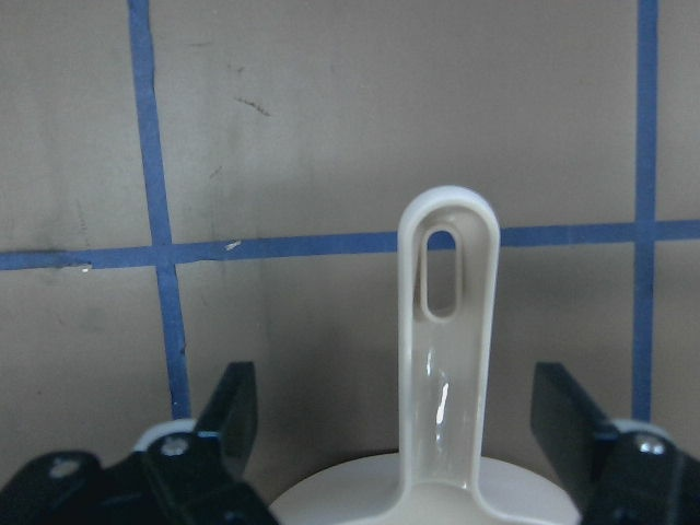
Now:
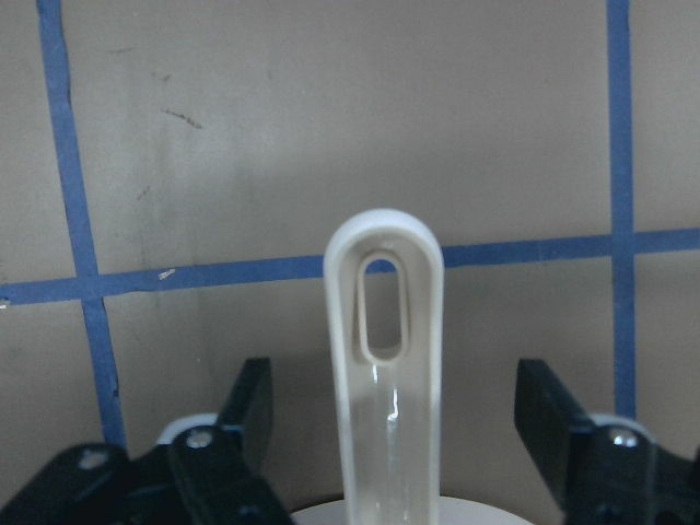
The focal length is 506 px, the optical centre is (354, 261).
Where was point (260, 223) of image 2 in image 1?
[319, 202]
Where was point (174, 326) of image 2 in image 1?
[237, 292]
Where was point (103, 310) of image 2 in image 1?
[175, 276]
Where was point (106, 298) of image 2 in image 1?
[178, 265]
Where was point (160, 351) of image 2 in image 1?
[224, 315]
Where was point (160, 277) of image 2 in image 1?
[227, 248]
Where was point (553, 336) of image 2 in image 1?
[579, 313]
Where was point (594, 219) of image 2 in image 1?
[619, 208]
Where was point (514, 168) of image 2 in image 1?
[549, 160]
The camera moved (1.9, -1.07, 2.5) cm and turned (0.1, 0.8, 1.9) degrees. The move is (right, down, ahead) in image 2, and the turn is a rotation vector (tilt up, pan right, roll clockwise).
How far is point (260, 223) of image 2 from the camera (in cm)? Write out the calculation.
In image 1: (319, 202)
Lens distortion: small
Corrected for the turn = (319, 202) rotated by (-0.1, -0.8, -1.9) degrees = (310, 204)
Disparity in x = 310 − 260 = 50 px
Pixels from centre = 310 − 354 = -44 px
Depth = (focal length × move right − pixels from centre × move ahead) / disparity = (506 × 1.9 − (-44) × 2.5) / 50 = (961.4 − (-110)) / 50 = 1071.4 / 50 = 21.4 cm
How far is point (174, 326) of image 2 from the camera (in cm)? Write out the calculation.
In image 1: (237, 292)
Lens distortion: small
Corrected for the turn = (237, 292) rotated by (-0.1, -0.8, -1.9) degrees = (231, 297)
Disparity in x = 231 − 174 = 57 px
Pixels from centre = 231 − 354 = -123 px
Depth = (focal length × move right − pixels from centre × move ahead) / disparity = (506 × 1.9 − (-123) × 2.5) / 57 = (961.4 − (-307.5)) / 57 = 1268.9 / 57 = 22.3 cm
